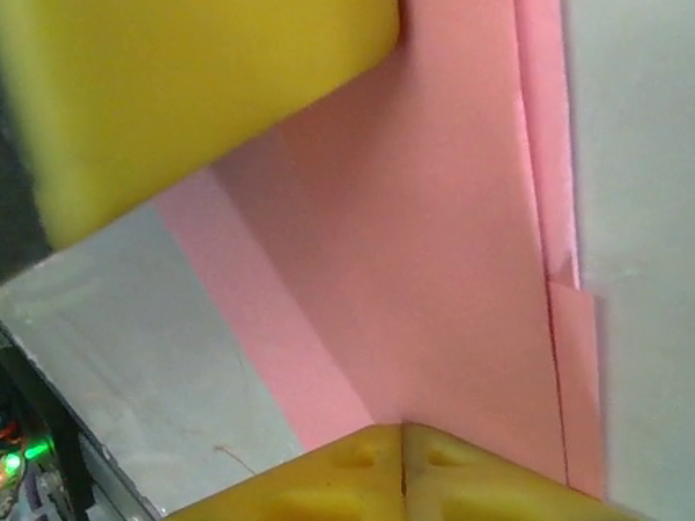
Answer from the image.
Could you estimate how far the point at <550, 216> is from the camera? 6.3 centimetres.
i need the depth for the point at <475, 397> 8.2 centimetres.
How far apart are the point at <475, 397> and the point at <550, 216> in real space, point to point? 2.9 centimetres.
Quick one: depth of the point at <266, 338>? 12.1 centimetres.
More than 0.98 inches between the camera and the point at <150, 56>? Yes.
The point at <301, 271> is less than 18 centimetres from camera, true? Yes.
